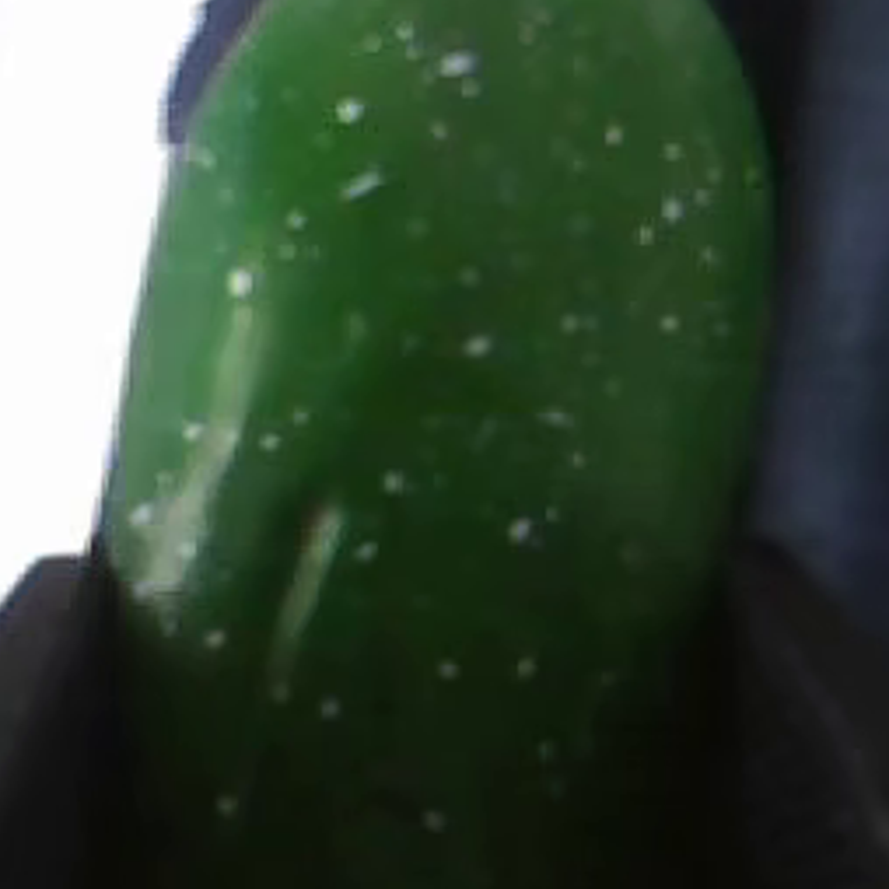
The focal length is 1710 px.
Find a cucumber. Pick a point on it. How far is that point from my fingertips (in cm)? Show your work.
Where the fingertips would meet: pixel (397, 654), depth ≈ 12.1 cm
Cucumber: pixel (446, 397), depth ≈ 9.7 cm
Ahead = object depth - fingertip depth = 9.7 - 12.1 = -2.4 cm
Right of the fingertips ≈ 0.3 cm
Down from the fingertips ≈ -2.0 cm
Straight-line distance = √(ahead² + right² + down²) = √((-2.4)² + 0.3² + (-2.0)²) = 3.1 cm
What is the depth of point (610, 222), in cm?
9.9
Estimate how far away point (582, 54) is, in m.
0.10
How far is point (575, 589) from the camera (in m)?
0.10
